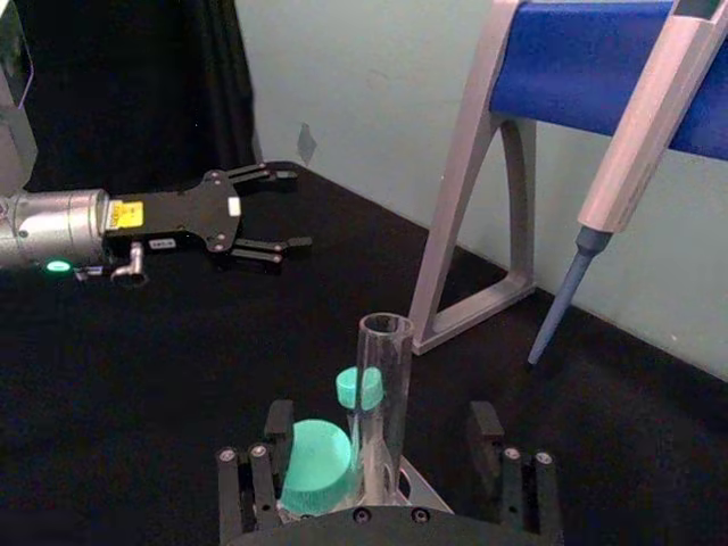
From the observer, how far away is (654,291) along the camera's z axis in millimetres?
388

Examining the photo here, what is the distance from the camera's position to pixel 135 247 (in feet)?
1.066

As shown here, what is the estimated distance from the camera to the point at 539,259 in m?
0.473

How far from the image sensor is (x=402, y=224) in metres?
0.615

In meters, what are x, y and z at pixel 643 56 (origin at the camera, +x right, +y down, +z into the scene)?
(0.149, -0.114, 0.234)

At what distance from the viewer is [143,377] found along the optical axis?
0.374m

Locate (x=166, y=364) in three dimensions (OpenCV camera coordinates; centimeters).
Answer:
(-16.9, 7.9, 38.7)

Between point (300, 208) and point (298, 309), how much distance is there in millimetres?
251

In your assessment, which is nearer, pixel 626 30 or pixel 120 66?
pixel 626 30

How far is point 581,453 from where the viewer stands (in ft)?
1.014

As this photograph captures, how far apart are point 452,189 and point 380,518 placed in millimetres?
274

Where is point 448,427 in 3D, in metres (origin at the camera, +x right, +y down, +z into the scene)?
(0.065, 0.115, 0.332)

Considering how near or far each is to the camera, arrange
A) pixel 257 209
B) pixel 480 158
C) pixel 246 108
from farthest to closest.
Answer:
pixel 246 108 → pixel 257 209 → pixel 480 158

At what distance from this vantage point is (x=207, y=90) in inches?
34.05

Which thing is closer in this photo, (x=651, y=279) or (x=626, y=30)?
(x=626, y=30)

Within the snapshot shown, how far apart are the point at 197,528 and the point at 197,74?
0.836 m

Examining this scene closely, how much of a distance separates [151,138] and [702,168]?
87.8cm

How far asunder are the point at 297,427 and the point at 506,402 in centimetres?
21.8

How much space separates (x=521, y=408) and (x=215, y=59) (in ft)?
2.673

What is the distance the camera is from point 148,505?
277 mm

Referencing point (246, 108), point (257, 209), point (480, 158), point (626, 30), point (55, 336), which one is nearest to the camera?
point (626, 30)

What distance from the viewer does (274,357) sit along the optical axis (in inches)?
15.42

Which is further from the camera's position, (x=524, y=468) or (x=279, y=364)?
(x=279, y=364)
